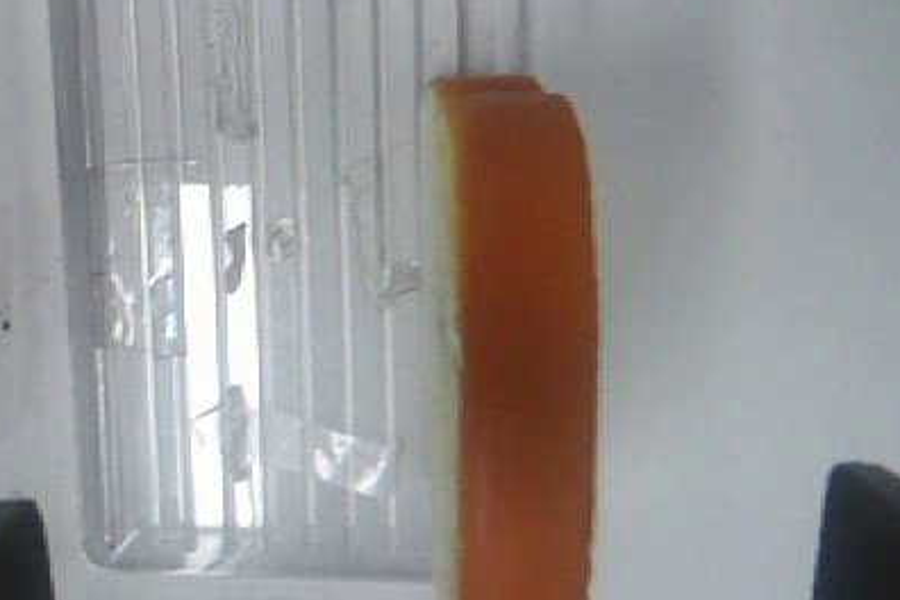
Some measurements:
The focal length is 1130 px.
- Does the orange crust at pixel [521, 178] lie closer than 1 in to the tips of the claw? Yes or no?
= No.
